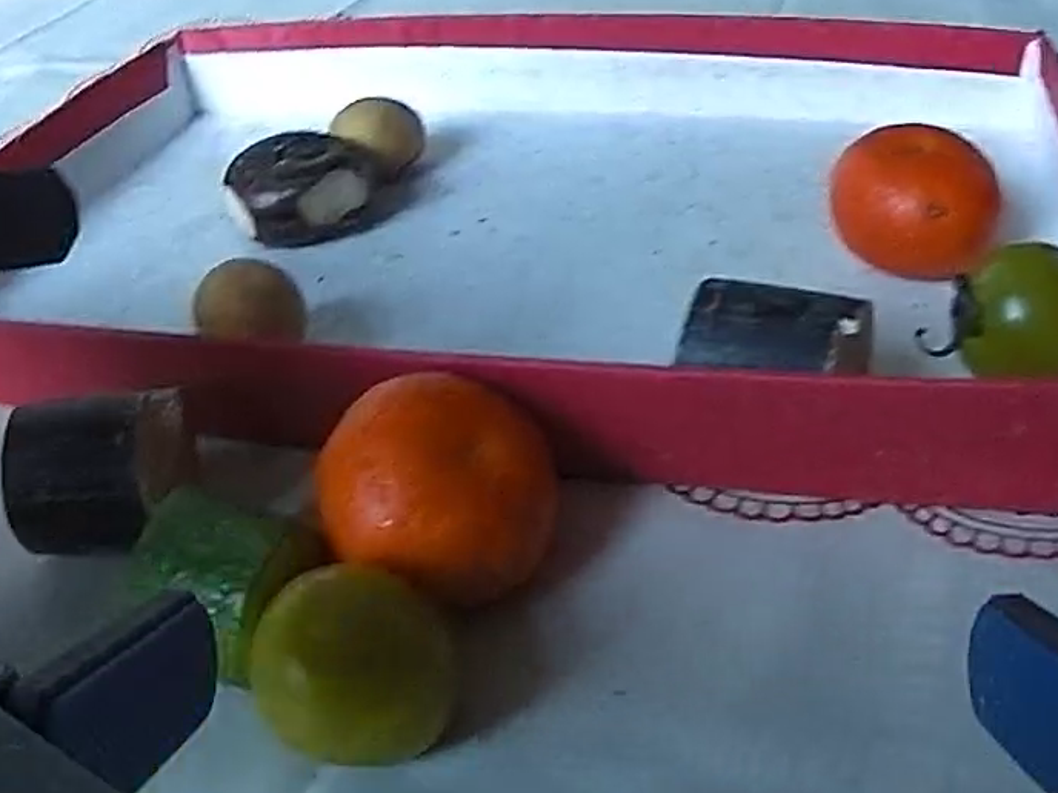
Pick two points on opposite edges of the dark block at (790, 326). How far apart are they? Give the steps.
Actual size ≈ 3.7 cm
Endpoints: (683, 322), (872, 330)
Size in the image = √((872 − 683)² + (330 − 322)²) = 189 px
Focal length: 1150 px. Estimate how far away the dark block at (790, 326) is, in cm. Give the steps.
Distance = focal length × actual size / size in the image = 1150 × 3.7 / 189 = 22.5 cm
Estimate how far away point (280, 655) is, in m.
0.17
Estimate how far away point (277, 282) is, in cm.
26.6
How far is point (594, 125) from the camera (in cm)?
37.9
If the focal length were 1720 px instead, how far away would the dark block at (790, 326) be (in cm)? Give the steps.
Distance = focal length × actual size / size in the image = 1720 × 3.7 / 189 = 33.7 cm
